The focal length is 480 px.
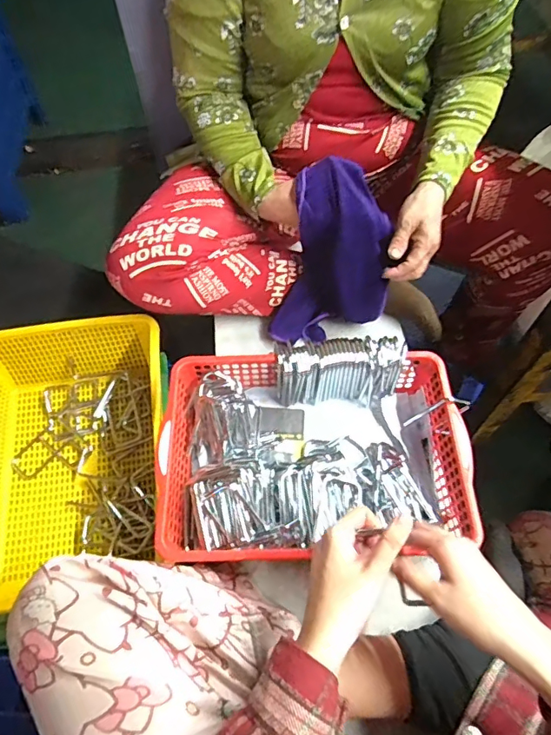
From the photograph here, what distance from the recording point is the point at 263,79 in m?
0.68

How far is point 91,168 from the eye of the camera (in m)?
1.85

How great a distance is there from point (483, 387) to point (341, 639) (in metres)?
0.75

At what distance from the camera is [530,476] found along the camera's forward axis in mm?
1076

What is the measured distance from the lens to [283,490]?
1.928 ft

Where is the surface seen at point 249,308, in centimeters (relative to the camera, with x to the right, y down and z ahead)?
(-4.0, -9.1, 75.4)

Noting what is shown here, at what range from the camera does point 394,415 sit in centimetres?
68.4

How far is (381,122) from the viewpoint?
71.5 centimetres

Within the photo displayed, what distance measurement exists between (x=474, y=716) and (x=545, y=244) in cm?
57.1

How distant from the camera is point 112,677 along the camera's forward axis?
42.9cm

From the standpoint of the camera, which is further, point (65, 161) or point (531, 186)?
point (65, 161)

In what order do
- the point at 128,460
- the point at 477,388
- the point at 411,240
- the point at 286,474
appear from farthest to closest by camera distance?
the point at 477,388
the point at 128,460
the point at 411,240
the point at 286,474

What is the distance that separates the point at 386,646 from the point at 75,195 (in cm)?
188.2

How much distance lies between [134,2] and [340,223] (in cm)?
40.9

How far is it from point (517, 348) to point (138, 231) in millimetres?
659

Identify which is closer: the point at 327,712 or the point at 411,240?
the point at 327,712

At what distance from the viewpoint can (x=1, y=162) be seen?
1554mm

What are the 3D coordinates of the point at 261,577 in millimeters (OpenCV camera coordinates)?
(-18, 257, 593)

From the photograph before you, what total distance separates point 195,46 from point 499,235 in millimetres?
494

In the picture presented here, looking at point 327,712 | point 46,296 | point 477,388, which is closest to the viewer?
point 327,712

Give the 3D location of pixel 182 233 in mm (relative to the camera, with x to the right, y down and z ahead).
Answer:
(-128, -186, 670)

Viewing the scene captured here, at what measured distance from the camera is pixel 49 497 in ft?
2.47

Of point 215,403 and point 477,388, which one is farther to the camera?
point 477,388
